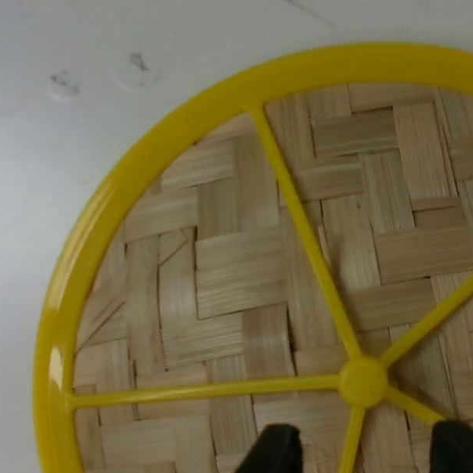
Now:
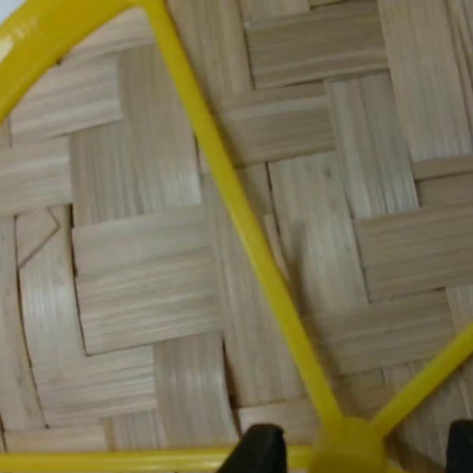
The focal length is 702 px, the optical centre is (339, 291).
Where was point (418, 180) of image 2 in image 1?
[414, 211]
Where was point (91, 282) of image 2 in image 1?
[205, 273]
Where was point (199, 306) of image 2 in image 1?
[273, 287]
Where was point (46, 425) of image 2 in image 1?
[166, 369]
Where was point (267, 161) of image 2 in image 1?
[321, 199]
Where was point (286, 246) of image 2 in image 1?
[330, 249]
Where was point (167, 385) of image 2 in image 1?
[250, 337]
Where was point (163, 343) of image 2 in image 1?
[249, 310]
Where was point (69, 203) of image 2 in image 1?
[195, 226]
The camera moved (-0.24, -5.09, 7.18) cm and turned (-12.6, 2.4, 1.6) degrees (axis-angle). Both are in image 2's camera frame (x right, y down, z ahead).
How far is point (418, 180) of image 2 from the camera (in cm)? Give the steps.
In image 1: (414, 211)
Lens distortion: small
With the camera's turn undone = (414, 211) rotated by (12.6, -2.4, -1.6) degrees = (383, 47)
Shift in y = 47 - 180 = -133 px
Pixels from centre = 47 - 291 = -244 px
Depth = (focal length × move down - pixels from centre × move ahead) / shift = (702 × (-5.09) - (-244) × 7.18) / (-133) = (-3573.18 - (-1751.92)) / (-133) = -1821.26 / (-133) = 13.7 cm
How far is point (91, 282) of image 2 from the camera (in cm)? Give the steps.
In image 1: (205, 273)
Lens distortion: small
With the camera's turn undone = (205, 273) rotated by (12.6, -2.4, -1.6) degrees = (167, 119)
Shift in y = 119 - 282 = -163 px
Pixels from centre = 119 - 291 = -172 px
Depth = (focal length × move down - pixels from centre × move ahead) / shift = (702 × (-5.09) - (-172) × 7.18) / (-163) = (-3573.18 - (-1234.96)) / (-163) = -2338.22 / (-163) = 14.3 cm
